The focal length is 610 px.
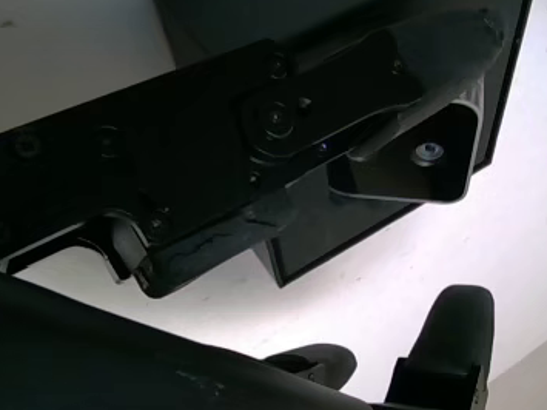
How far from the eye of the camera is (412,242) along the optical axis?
30.2cm

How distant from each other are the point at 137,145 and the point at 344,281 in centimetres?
22.1

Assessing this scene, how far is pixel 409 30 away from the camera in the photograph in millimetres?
102

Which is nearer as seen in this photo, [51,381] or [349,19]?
[51,381]

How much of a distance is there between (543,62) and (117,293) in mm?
194

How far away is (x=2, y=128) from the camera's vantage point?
148 millimetres

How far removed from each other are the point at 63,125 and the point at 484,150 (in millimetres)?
150

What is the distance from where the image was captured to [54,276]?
18.5 centimetres

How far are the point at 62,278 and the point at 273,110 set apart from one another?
4.87 inches

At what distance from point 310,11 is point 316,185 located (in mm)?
49

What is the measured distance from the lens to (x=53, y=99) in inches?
5.91

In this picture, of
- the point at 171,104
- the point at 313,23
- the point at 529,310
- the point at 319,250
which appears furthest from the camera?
the point at 529,310

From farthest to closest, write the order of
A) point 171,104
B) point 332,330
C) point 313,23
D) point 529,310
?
1. point 529,310
2. point 332,330
3. point 313,23
4. point 171,104

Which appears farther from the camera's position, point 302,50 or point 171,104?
point 302,50

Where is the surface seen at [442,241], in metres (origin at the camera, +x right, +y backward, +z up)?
(0.092, -0.320, -0.019)

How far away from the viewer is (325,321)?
310mm

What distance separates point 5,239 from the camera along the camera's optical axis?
73 mm

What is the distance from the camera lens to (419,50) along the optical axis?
0.10 metres

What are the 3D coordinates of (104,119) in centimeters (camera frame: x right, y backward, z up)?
(-2.1, -7.9, 1.1)

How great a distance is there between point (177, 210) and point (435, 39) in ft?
0.18

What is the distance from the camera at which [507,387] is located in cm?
84.0

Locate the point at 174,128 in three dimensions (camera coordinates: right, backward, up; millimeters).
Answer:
(-13, -83, 10)

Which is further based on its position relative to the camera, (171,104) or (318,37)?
(318,37)
